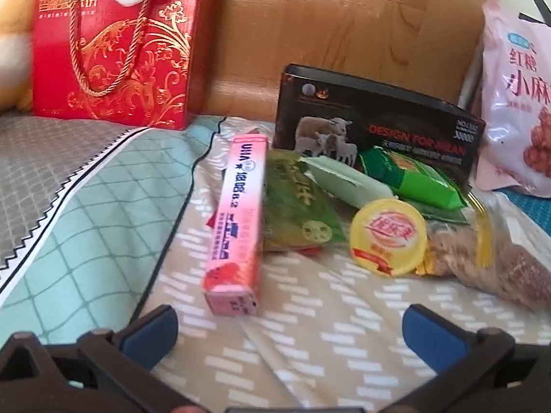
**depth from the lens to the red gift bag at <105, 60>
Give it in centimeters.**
32.2 centimeters

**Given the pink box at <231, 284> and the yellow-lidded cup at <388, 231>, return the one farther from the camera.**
the yellow-lidded cup

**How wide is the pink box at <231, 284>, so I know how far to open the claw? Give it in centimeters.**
2.3 centimeters

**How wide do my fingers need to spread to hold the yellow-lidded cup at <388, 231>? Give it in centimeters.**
4.7 centimeters

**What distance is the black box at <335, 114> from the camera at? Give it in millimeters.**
306 millimeters

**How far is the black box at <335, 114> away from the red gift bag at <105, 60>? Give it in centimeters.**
25.7 centimeters

